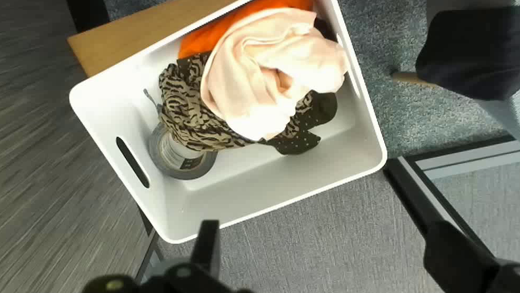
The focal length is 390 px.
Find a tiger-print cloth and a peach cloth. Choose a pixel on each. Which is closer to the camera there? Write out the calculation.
Tiger-print cloth: pixel (199, 130), depth ≈ 64.3 cm
Peach cloth: pixel (274, 60), depth ≈ 51.7 cm
Compare the depths: 51.7 < 64.3
Answer: peach cloth
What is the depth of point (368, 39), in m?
1.283
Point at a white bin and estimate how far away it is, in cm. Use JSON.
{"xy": [258, 180], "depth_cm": 71.0}
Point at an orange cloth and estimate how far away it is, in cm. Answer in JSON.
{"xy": [199, 40], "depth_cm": 59.6}
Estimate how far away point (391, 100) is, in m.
1.370
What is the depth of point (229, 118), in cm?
52.3
